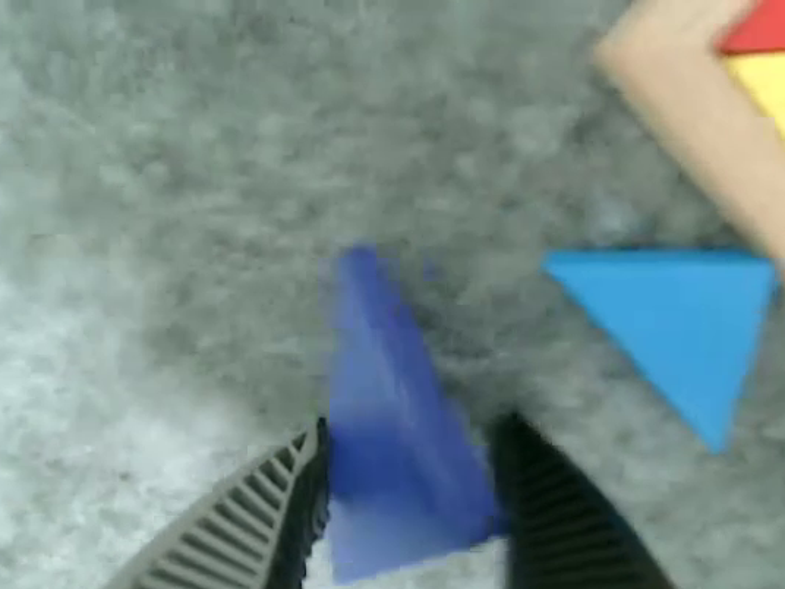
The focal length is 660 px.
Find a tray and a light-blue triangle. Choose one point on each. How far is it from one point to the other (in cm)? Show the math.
Tray: at (693, 132), depth ≈ 8.6 cm
Light-blue triangle: at (671, 330), depth ≈ 9.8 cm
Gap across the image ≈ 2.5 cm
Depth gap = 9.8 - 8.6 = 1.2 cm
Straight-line distance = √(gap across the image² + depth gap²) = √(2.5² + 1.2²) = 2.8 cm
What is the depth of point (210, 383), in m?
0.106
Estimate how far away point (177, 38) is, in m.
0.086
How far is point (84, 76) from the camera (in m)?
0.088
